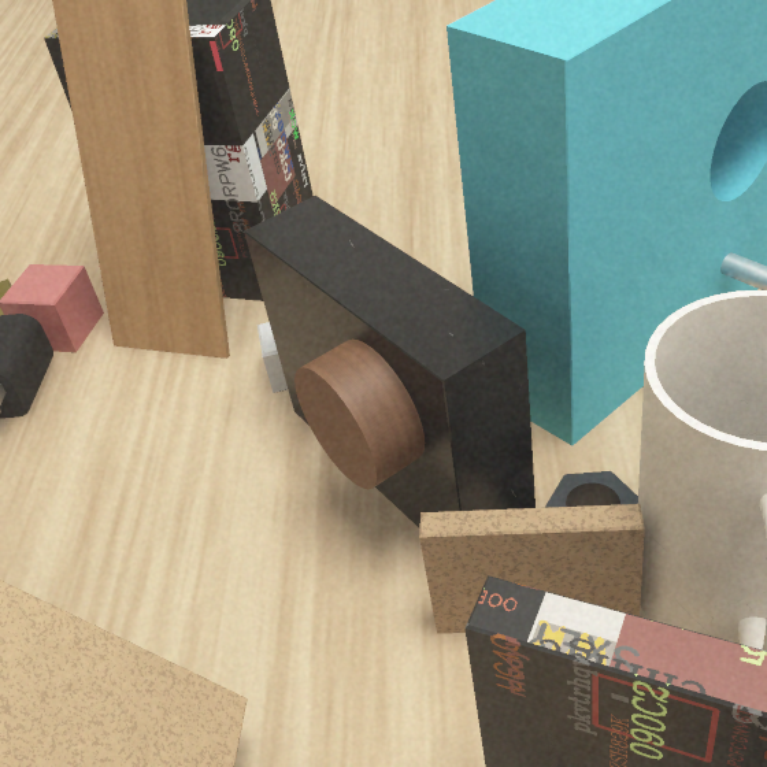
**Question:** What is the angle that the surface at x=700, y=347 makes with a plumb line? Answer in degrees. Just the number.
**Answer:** 0

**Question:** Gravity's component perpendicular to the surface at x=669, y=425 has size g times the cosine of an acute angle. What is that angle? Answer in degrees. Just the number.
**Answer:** 90

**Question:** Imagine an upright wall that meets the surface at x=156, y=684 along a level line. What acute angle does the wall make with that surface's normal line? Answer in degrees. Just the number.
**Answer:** 49

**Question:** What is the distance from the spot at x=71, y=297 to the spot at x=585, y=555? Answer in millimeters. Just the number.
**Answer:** 320

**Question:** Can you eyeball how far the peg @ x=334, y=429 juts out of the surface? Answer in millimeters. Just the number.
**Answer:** 22

